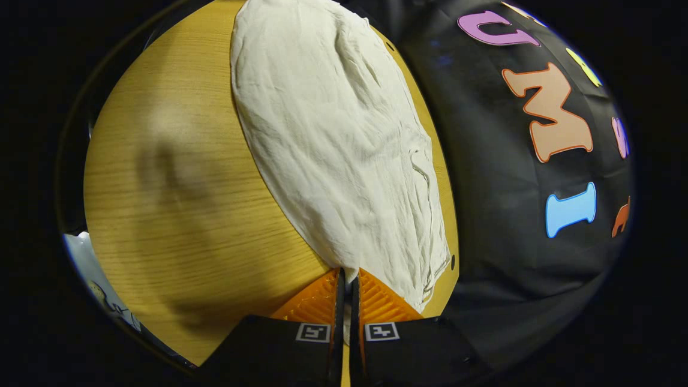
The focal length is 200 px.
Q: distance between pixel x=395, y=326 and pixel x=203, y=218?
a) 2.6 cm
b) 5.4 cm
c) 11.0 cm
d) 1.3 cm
c
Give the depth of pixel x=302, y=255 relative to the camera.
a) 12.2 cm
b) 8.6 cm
a
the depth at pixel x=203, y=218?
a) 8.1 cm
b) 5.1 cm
a
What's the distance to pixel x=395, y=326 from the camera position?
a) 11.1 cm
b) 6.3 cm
b
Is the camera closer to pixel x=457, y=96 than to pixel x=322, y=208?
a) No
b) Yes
a
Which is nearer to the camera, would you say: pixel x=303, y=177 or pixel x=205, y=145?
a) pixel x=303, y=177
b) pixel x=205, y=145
b
